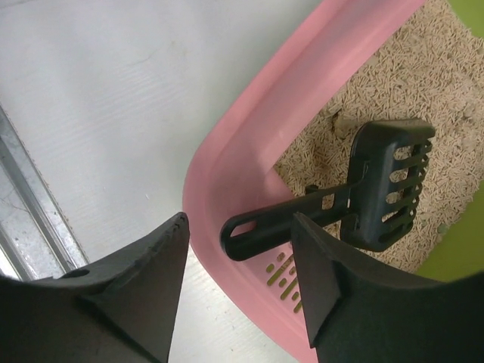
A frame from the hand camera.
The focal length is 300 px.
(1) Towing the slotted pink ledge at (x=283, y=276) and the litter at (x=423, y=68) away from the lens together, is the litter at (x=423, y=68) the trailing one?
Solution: No.
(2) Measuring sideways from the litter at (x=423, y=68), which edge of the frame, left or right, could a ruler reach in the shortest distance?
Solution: Right.
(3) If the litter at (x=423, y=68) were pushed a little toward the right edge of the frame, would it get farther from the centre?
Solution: Yes.
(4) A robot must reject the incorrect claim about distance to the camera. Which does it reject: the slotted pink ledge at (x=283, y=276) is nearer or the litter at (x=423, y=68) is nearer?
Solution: The litter is nearer.
